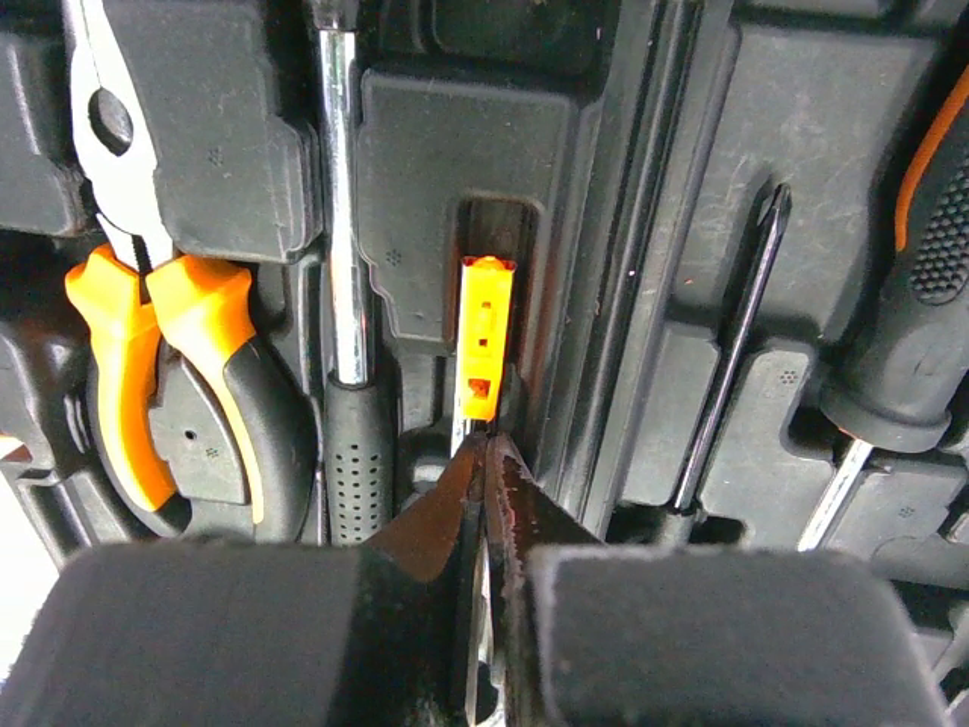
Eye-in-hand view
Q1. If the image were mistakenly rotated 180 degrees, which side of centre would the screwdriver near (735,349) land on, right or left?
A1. Left.

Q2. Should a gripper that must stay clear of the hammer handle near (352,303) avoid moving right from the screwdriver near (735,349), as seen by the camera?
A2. No.

